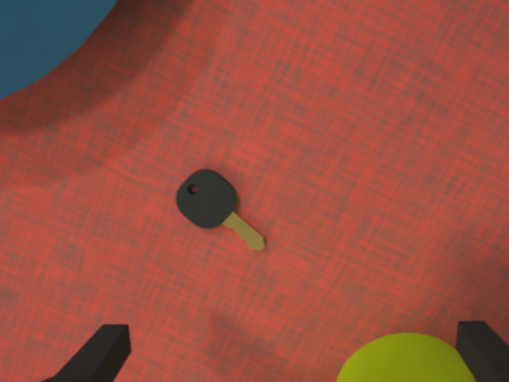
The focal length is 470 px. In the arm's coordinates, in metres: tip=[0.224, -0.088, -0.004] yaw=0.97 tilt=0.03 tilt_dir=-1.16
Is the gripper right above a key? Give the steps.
Key: at (214, 205)
Where the gripper would land: (293, 269)
Offset right in the picture ~ -0.029 m
Offset up in the picture ~ 0.028 m
Picture right, in the arm's axes = (cos(yaw), sin(yaw)) = (cos(0.97), sin(0.97)) = (0.565, 0.825)
Picture up, in the arm's axes = (-sin(yaw), cos(yaw)) = (-0.825, 0.565)
Move = offset right * picture right + offset up * picture up = -0.029 * (0.565, 0.825) + 0.028 * (-0.825, 0.565) = (-0.039, -0.008) m
New position = tip + move = (0.224, -0.088) + (-0.039, -0.008) = (0.185, -0.096) m
Distance to move = sqrt((-0.039)**2 + (-0.008)**2) = 0.040 m
Lined up (within 0.02 m)? 0.040 >= 0.02, so no
